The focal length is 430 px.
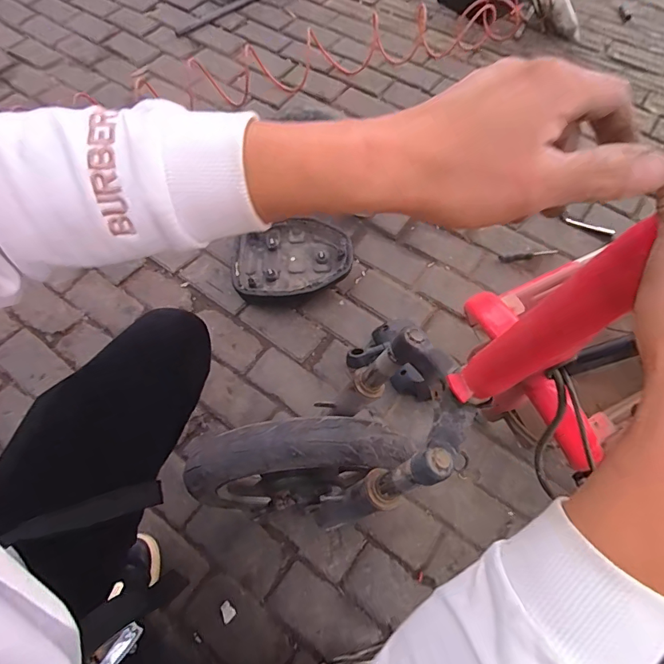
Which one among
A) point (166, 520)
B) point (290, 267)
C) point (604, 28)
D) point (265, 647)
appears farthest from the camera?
point (604, 28)

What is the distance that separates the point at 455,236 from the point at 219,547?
2.896 ft

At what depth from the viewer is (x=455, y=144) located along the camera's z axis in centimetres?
20.5

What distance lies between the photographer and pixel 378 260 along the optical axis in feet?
3.591

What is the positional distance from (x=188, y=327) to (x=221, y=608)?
1.619ft

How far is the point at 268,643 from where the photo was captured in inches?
28.80

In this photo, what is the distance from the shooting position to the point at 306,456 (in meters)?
0.538

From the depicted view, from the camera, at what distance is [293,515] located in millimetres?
821

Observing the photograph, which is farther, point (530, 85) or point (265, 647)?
point (265, 647)

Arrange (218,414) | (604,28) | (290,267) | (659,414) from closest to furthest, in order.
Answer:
1. (659,414)
2. (218,414)
3. (290,267)
4. (604,28)

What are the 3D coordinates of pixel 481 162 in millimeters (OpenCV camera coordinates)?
(70, -79, 202)

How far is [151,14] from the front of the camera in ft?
5.138

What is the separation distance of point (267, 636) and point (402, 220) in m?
0.944

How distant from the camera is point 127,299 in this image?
1051 millimetres

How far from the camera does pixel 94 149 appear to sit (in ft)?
0.740

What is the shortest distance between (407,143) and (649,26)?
74.73 inches

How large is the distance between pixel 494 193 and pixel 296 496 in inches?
22.26

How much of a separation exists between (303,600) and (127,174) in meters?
0.775

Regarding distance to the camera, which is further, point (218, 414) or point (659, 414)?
point (218, 414)

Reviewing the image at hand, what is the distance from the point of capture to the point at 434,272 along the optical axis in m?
1.062

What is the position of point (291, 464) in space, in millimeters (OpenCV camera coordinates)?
(-51, 167, 543)

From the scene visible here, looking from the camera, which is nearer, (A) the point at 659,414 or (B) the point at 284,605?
(A) the point at 659,414

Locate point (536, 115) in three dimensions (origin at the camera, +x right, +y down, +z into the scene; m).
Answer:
(0.092, -0.097, 0.194)
